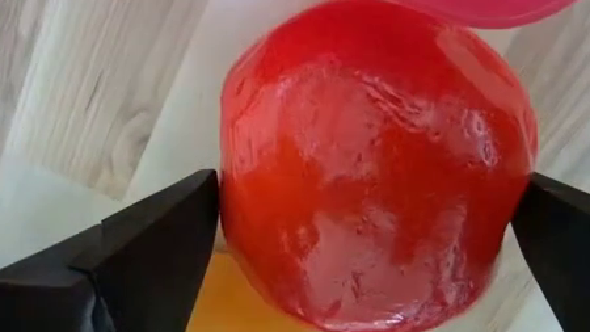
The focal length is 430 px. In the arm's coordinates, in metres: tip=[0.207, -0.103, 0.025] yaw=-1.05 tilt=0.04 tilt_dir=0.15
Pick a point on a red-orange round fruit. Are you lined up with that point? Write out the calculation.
Red-orange round fruit: at (373, 166)
Going straight down, the gripper lands at: (363, 191)
Offset right in the image ≈ -0.002 m
Offset up in the image ≈ 0.017 m
Image right, in the arm's axes = (cos(yaw), sin(yaw)) = (cos(-1.05), sin(-1.05)) = (0.498, -0.867)
Image up, in the arm's axes = (-sin(yaw), cos(yaw)) = (0.867, 0.498)
Move = offset right × image right + offset up × image up = -0.002 × (0.498, -0.867) + 0.017 × (0.867, 0.498) = (0.014, 0.010) m
New position = tip + move = (0.207, -0.103) + (0.014, 0.010) = (0.221, -0.093) m
Length of the move = √(0.014² + 0.010²) = 0.017 m
Lined up (within 0.02 m)? 0.017 < 0.02, so yes
